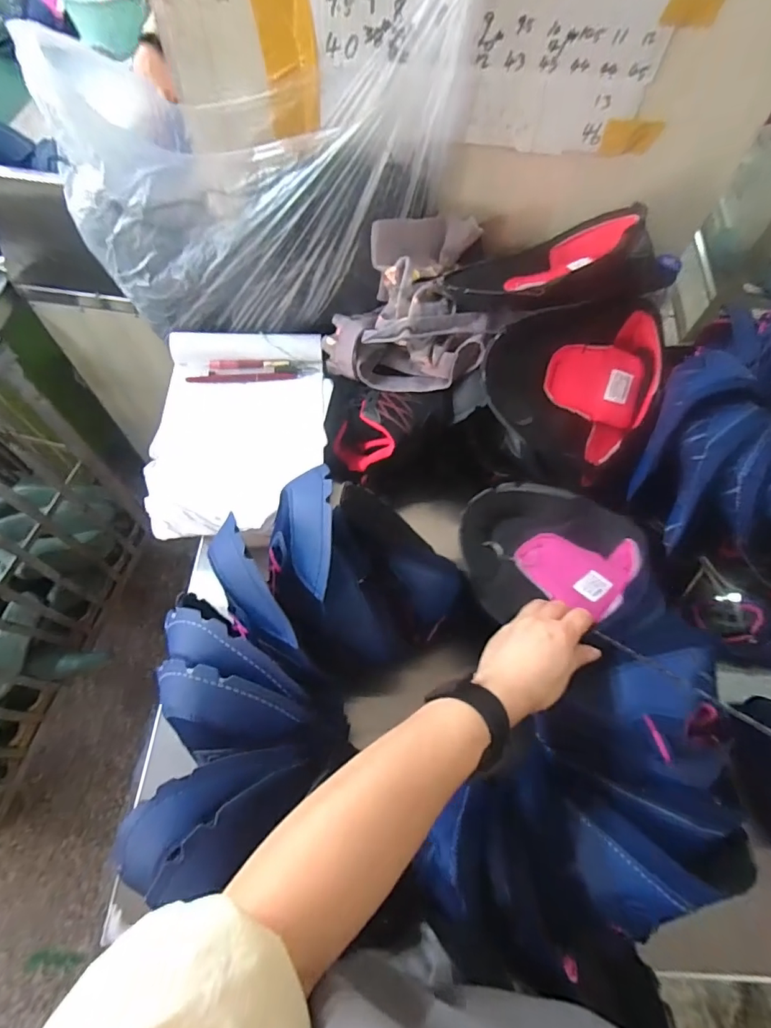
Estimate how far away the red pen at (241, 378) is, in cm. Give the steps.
Opposite edges: (185, 380), (297, 376)
True size parallel to the image plane ≈ 14.6 cm
Size in pixels = sqrt((297 - 185)^2 + (380 - 376)^2) = 112 px
Focal length ≈ 480 px
Depth = focal length * true size / size in pixels = 480 * 14.6 / 112 = 62.6 cm
